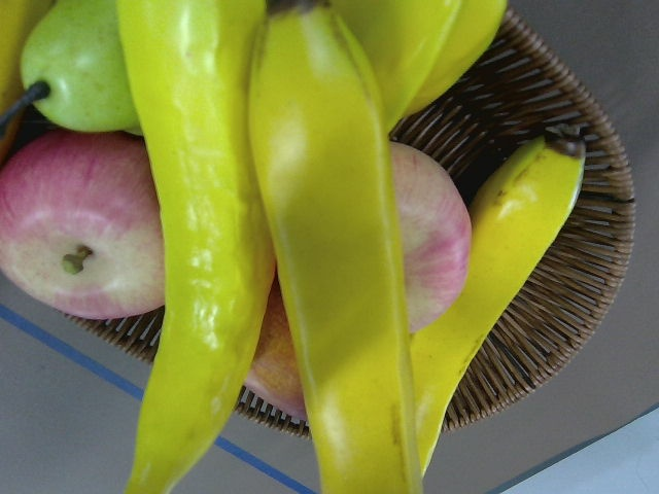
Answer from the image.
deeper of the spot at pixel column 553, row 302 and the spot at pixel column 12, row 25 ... spot at pixel column 553, row 302
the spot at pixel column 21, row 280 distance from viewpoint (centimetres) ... 18.4
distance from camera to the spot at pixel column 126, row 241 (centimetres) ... 17.4
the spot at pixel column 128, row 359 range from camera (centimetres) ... 31.2
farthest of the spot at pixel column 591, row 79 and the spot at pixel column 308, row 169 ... spot at pixel column 591, row 79
